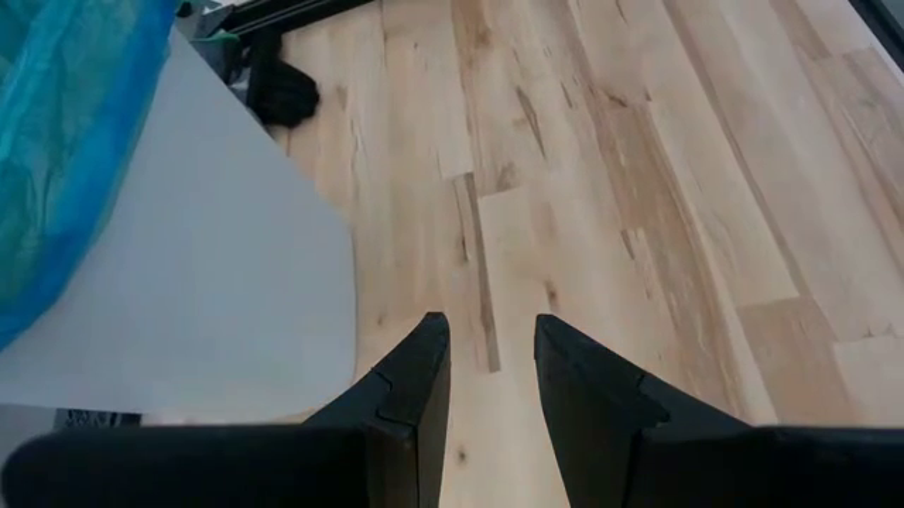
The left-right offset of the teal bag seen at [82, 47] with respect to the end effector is 16.0 cm to the left.
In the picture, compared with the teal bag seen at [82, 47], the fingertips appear lower.
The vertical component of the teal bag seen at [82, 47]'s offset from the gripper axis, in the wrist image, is 7.3 cm up.
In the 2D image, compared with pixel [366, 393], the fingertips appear higher.
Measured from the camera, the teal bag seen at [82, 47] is 18.2 cm away.
